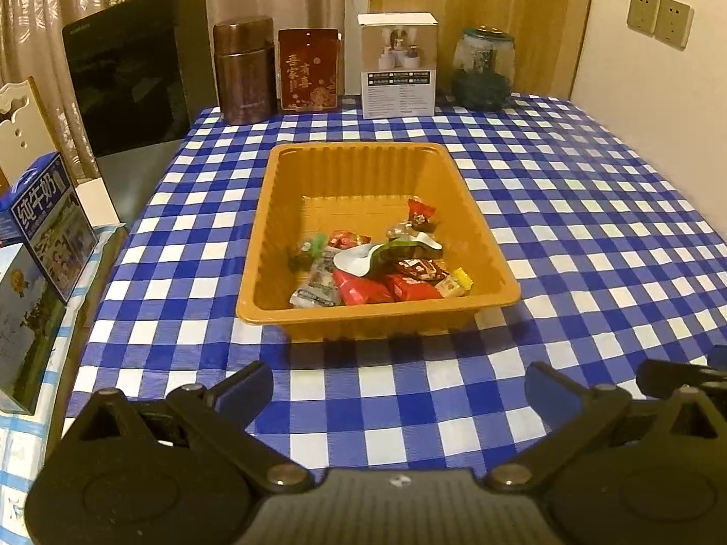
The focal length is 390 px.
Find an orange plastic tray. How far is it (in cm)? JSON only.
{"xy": [319, 187], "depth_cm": 46.2}
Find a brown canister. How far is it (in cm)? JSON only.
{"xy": [244, 41], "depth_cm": 53.2}
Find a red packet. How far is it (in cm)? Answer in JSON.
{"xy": [307, 50], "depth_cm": 57.5}
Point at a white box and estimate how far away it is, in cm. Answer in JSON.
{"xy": [399, 43], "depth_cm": 56.4}
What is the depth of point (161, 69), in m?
0.651
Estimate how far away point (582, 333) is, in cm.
33.4
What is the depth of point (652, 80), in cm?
55.4
